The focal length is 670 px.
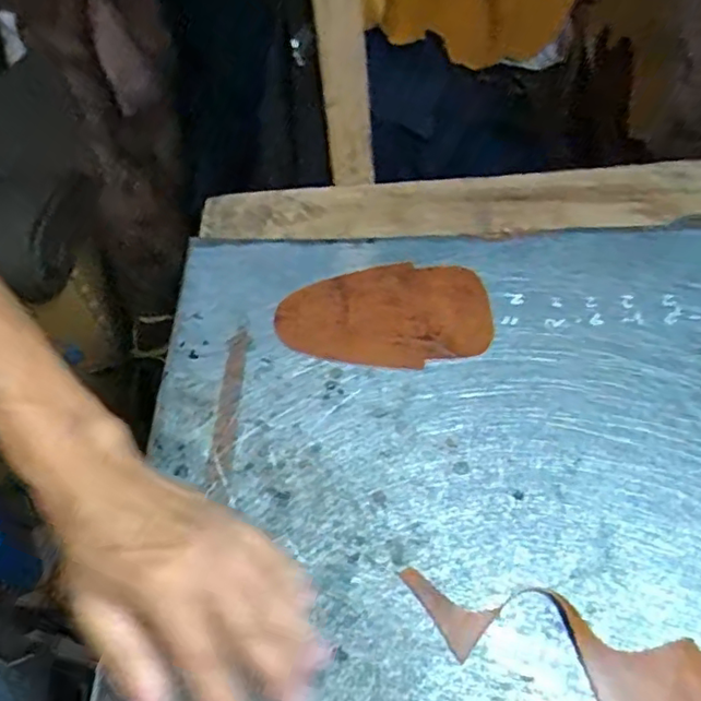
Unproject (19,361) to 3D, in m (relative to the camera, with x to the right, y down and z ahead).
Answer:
(-0.172, 0.006, 0.342)

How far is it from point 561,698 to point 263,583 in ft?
0.550

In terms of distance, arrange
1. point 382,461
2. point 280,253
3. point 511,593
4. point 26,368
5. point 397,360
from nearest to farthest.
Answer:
point 26,368
point 511,593
point 382,461
point 397,360
point 280,253

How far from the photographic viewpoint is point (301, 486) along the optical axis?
440 millimetres

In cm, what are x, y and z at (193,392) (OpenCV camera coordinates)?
(-11.6, 3.1, 49.2)

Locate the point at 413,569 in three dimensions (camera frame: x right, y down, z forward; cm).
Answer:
(3.8, 13.1, 39.6)

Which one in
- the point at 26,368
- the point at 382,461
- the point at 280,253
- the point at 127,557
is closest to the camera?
the point at 127,557

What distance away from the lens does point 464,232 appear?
584 millimetres

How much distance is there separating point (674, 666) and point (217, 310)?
39.2cm

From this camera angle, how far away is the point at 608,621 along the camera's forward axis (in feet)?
1.213

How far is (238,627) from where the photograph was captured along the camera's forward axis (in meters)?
0.321

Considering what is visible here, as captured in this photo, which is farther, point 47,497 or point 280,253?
point 280,253

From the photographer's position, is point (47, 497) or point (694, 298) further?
point (694, 298)

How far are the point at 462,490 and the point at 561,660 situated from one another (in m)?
0.113

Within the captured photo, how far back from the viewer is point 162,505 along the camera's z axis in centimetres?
33.6

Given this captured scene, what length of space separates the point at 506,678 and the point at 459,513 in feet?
0.325

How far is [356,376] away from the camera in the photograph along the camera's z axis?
491 mm

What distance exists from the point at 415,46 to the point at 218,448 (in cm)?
105.9

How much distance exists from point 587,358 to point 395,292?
155mm

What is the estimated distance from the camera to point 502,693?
1.147 ft

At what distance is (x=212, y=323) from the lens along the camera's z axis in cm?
53.5

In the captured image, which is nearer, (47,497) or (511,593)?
(47,497)

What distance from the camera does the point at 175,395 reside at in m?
0.490
